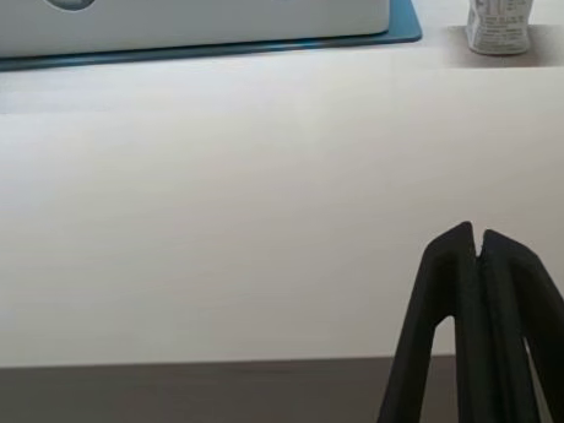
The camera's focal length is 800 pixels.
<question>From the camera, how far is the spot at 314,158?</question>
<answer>0.461 meters</answer>
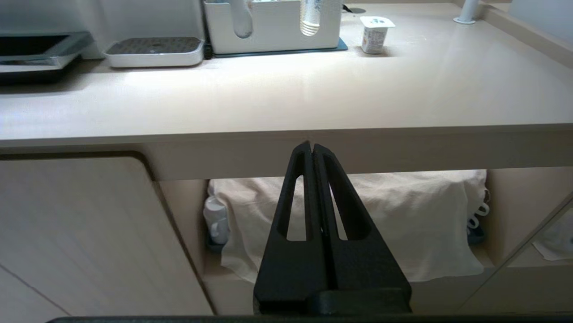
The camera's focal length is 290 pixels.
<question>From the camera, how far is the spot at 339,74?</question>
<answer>0.562 meters</answer>
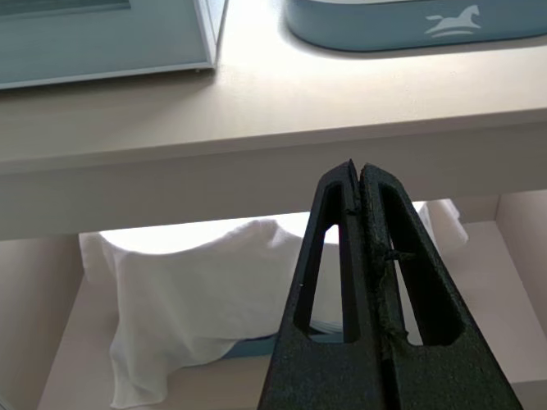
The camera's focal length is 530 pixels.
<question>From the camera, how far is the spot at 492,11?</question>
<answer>0.521 meters</answer>
